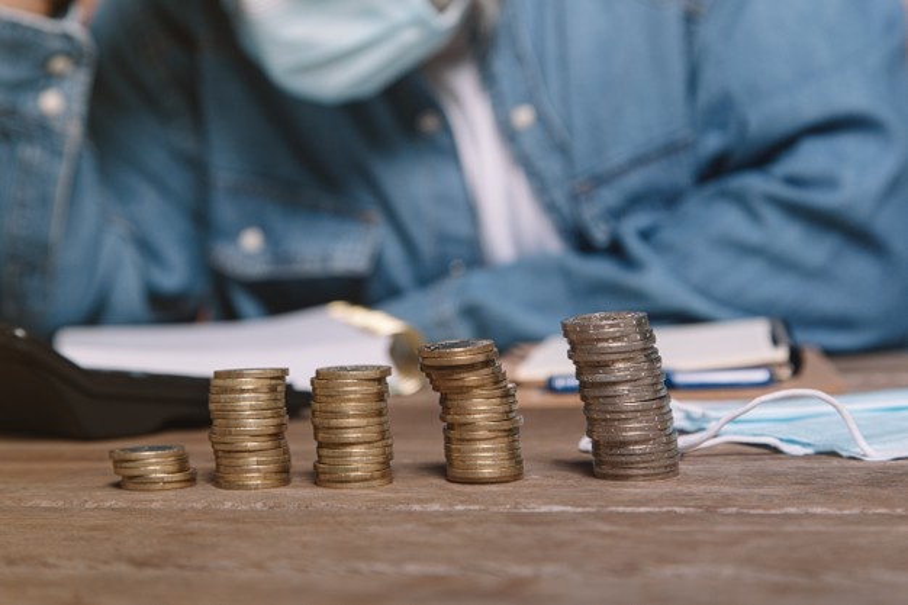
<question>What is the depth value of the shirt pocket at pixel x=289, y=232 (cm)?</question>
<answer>140.8 centimetres</answer>
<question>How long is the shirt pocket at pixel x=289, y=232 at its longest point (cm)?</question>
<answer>11.7 centimetres</answer>
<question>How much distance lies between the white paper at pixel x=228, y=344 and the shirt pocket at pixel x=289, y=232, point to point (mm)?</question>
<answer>335 millimetres</answer>
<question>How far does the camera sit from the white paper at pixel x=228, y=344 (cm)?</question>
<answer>108.1 centimetres</answer>
